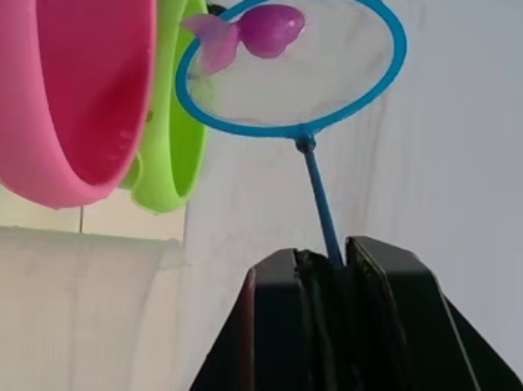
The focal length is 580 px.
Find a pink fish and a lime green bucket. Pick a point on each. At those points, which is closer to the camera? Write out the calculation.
Pink fish: at (266, 28), depth ≈ 18.2 cm
Lime green bucket: at (161, 179), depth ≈ 27.0 cm
Depths: 18.2 < 27.0
Closer: pink fish
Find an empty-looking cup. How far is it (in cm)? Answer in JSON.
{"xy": [0, 338], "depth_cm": 18.3}
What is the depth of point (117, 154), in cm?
20.5
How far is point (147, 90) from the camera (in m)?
0.21
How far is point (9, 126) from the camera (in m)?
0.14
